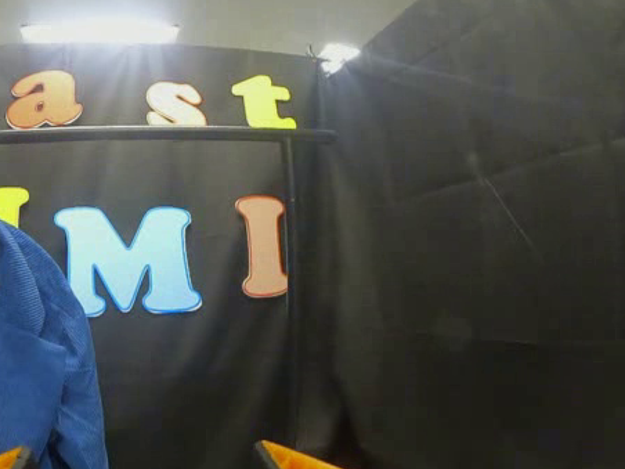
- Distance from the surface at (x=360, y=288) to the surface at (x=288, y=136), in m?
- Best guess: 0.762 metres.
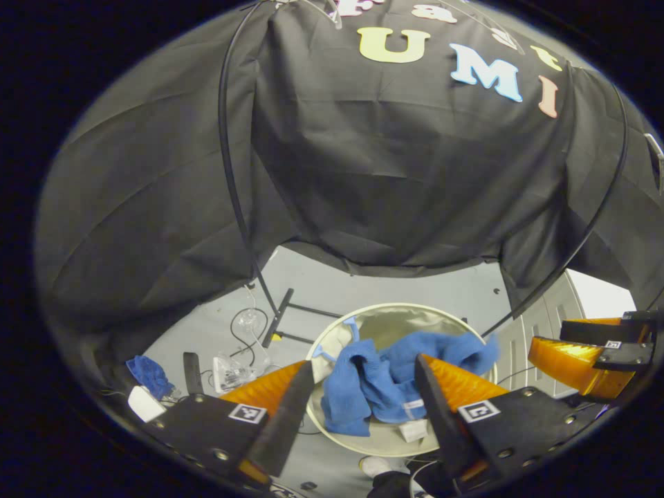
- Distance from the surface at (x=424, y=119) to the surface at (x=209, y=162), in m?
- Best guess: 0.893 metres.
